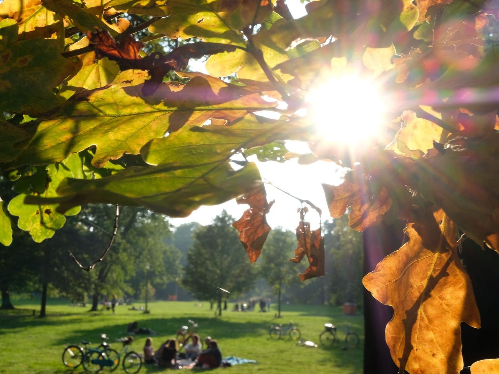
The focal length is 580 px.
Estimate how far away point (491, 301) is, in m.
0.468
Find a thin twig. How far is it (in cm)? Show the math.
Position in the image: (105, 250)
Edges: (82, 269), (120, 206)
Span in pixels = √((120 − 82)² + (269 − 206)²) = 74 px
True span ≈ 5.4 cm
Distance = focal length × true span ÷ span in pixels = 580 × 5.4 ÷ 74 = 42.3 cm
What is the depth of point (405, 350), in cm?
34.6
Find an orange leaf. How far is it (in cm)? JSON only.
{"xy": [426, 301], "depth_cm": 34.9}
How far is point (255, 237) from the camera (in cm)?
36.1
